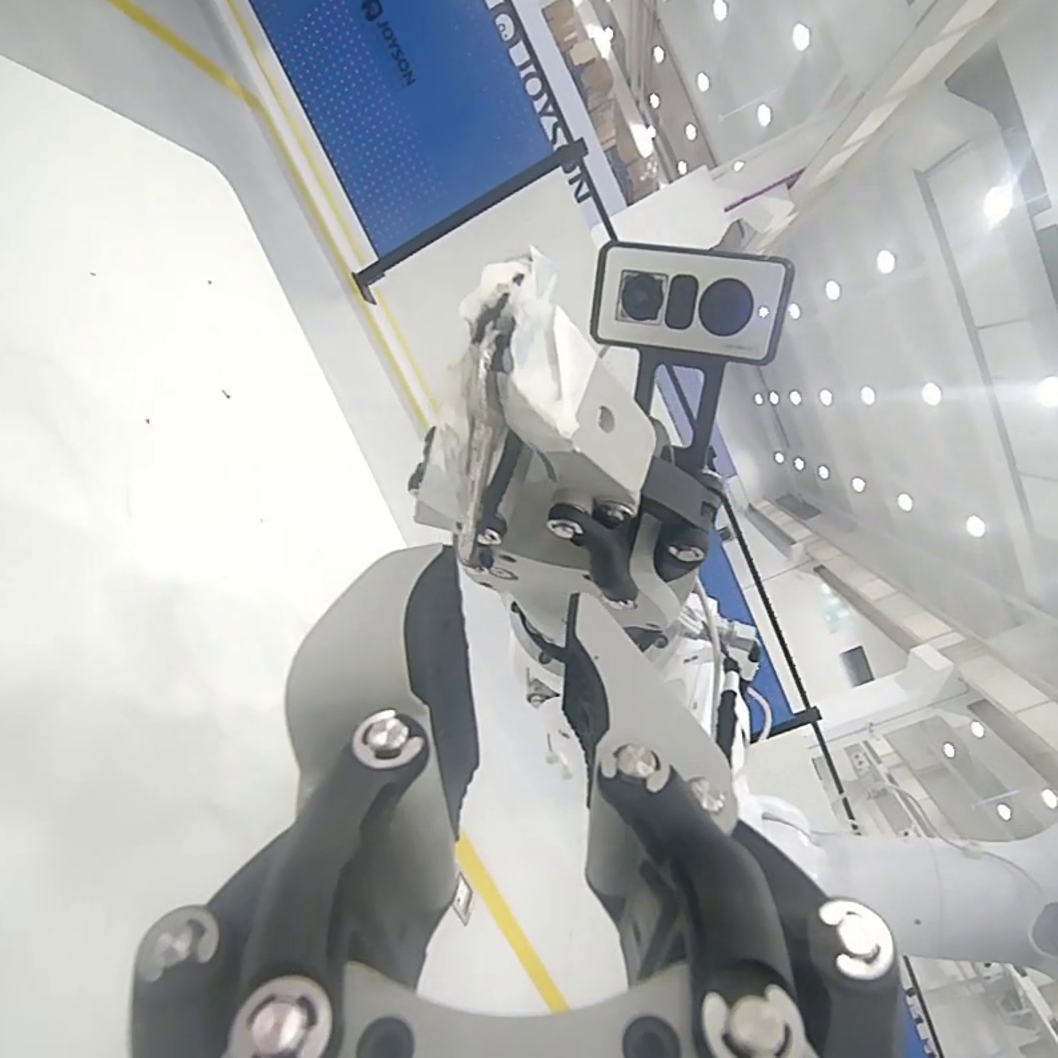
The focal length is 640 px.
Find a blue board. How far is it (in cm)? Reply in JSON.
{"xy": [367, 3], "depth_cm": 242.9}
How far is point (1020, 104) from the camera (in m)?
3.086
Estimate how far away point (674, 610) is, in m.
0.197
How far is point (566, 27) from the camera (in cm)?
553.1
